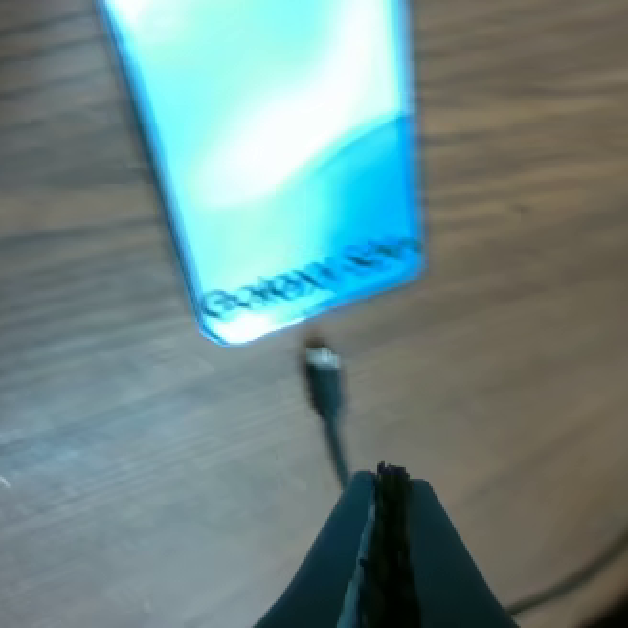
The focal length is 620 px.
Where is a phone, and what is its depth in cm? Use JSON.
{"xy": [259, 31], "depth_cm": 15.2}
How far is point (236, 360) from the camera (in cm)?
20.0
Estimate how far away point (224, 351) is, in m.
0.196
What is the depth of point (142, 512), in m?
0.207
